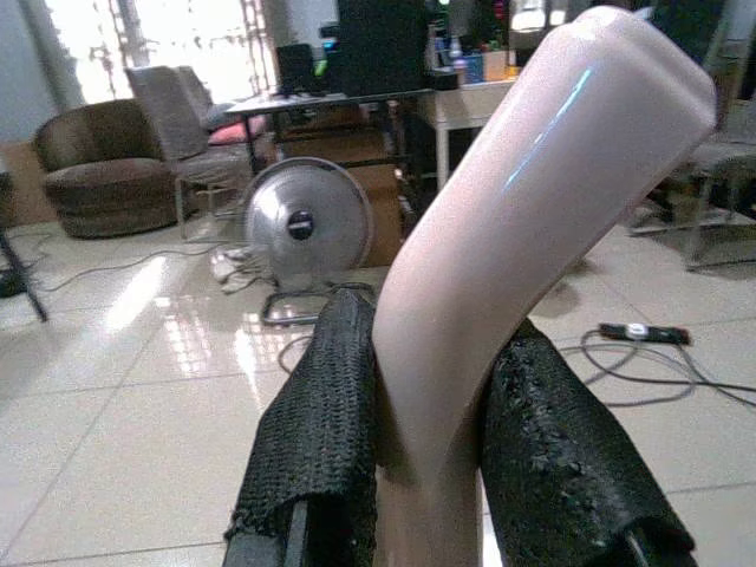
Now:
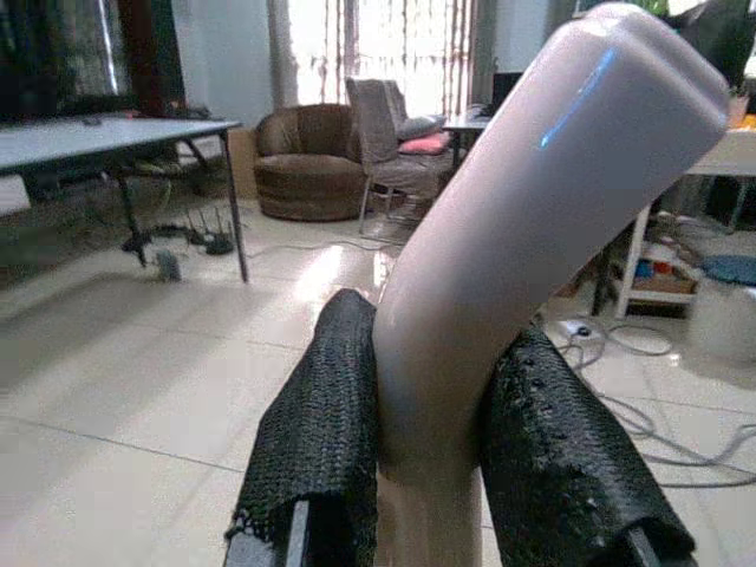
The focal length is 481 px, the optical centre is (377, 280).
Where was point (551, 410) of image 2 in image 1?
on the gripper
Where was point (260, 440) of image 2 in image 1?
on the gripper
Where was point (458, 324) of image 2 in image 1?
moved
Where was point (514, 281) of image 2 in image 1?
moved
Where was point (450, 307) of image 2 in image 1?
moved
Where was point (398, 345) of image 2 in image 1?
moved
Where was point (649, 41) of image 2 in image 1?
on the gripper
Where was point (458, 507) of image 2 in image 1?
on the gripper
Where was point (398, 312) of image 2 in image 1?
moved
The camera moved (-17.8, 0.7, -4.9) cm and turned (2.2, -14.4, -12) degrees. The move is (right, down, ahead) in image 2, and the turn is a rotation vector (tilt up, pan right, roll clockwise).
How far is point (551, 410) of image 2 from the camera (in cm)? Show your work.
In image 1: it moves with the camera, so can't triangulate
Estimated depth ≈ 6.2 cm
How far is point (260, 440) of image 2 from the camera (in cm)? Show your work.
In image 1: it moves with the camera, so can't triangulate
Estimated depth ≈ 6.5 cm
